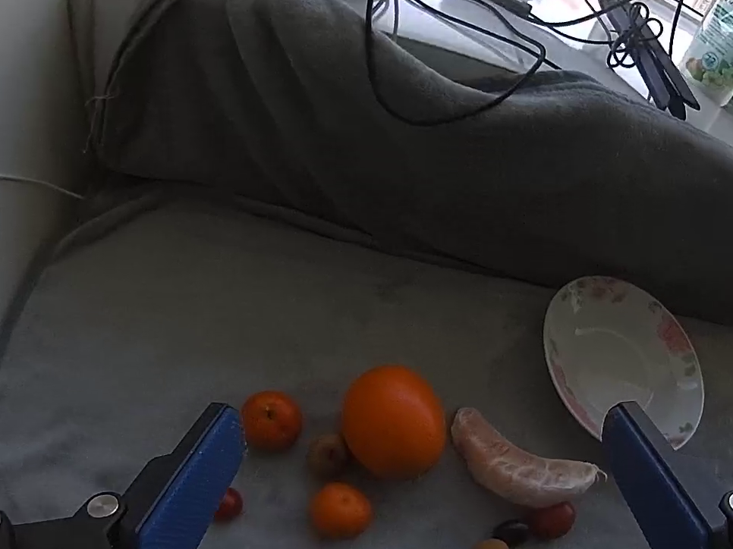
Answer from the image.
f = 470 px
The large orange at [393, 420] less wide than 1 inch? True or false?
=> False.
Which one is less deep in the scene, the large orange at [393, 420] or the floral white plate at [612, 345]?
=> The large orange.
